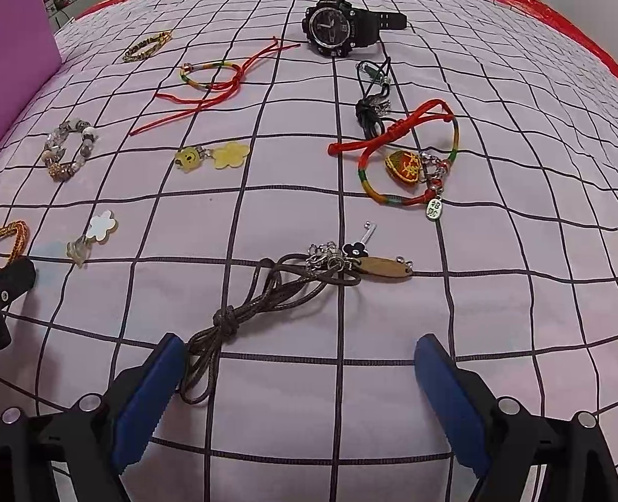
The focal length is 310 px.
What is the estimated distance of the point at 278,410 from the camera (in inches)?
3.98

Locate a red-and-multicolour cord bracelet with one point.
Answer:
(405, 153)

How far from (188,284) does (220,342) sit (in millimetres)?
30

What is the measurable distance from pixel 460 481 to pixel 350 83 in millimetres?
242

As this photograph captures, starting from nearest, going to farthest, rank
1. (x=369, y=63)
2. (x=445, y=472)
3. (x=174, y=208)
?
(x=445, y=472)
(x=174, y=208)
(x=369, y=63)

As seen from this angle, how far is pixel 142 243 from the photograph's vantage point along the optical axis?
136mm

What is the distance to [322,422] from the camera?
99 millimetres

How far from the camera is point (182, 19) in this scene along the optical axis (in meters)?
0.294

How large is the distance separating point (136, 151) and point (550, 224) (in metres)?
0.257

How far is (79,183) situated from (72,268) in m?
0.067

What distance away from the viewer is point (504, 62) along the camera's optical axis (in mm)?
238

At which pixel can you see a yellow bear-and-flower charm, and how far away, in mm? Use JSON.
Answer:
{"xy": [211, 155], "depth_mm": 161}

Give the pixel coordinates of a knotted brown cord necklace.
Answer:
(267, 304)

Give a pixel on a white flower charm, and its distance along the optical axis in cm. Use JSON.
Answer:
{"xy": [94, 232], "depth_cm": 14.0}

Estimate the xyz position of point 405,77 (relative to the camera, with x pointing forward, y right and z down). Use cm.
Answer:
(21.0, 7.6, -13.6)

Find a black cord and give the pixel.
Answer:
[372,100]

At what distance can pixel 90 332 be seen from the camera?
11.3cm

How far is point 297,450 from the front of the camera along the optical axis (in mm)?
94

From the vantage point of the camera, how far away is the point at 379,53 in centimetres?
23.2

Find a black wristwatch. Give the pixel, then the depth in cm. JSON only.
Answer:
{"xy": [341, 27], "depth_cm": 21.1}

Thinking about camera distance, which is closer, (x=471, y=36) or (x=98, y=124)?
(x=98, y=124)

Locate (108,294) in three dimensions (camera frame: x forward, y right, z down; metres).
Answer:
(0.122, -0.092, 0.020)

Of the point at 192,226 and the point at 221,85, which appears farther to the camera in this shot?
the point at 221,85
